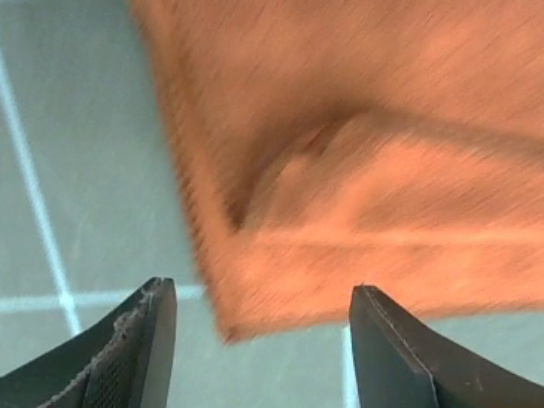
the point at (431, 124) depth (inches): 7.2
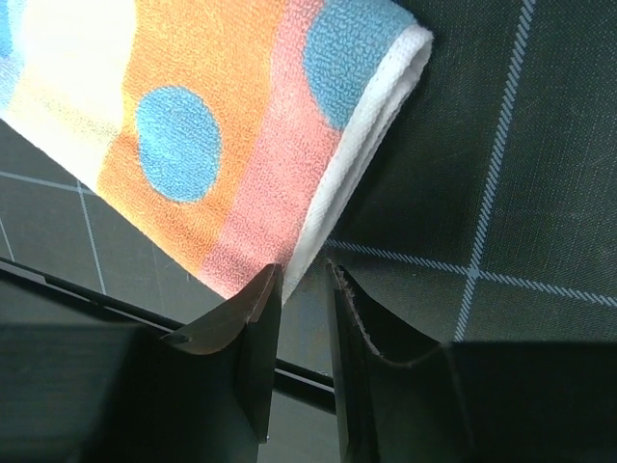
the point at (325, 145) depth (inches): 4.9
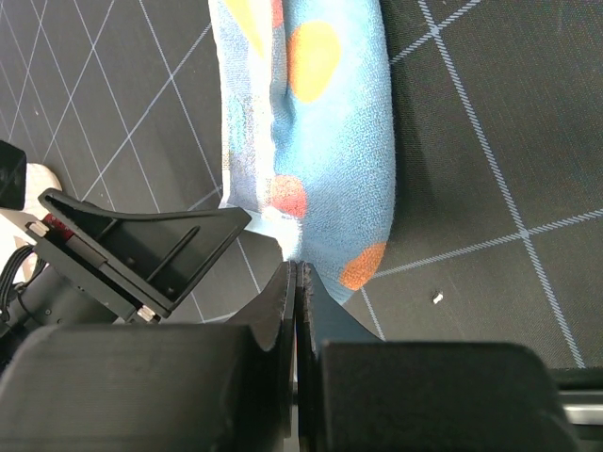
the point at (153, 227) depth (inches): 9.1
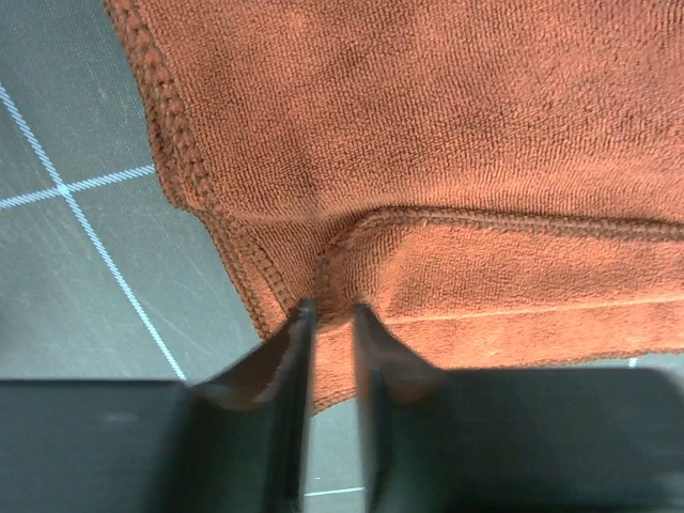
the point at (665, 352) depth (inches): 7.2
